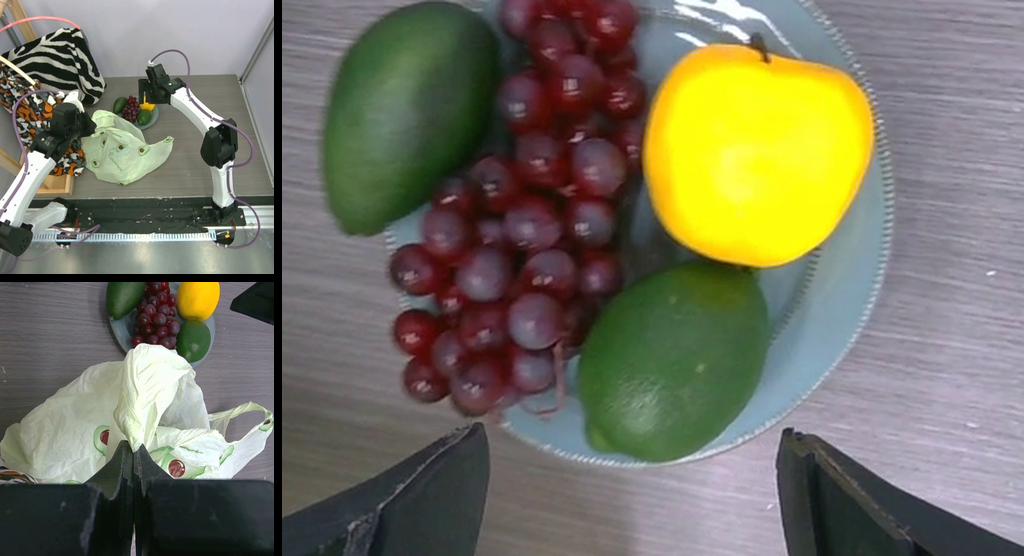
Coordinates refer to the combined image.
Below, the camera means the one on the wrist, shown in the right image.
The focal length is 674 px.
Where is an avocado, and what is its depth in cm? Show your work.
Location: (411, 112)
Endpoints: (325, 187), (489, 23)
Apparent span = √((489 - 325)² + (187 - 23)²) = 232 px
Physical span ≈ 8.9 cm
Distance from the camera = focal length × physical span / apparent span = 674 × 8.9 / 232 = 25.9 cm
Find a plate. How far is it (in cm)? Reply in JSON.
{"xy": [851, 282], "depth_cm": 26.8}
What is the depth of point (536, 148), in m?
0.245
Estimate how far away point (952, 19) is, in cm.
26.3
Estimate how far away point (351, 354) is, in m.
0.342
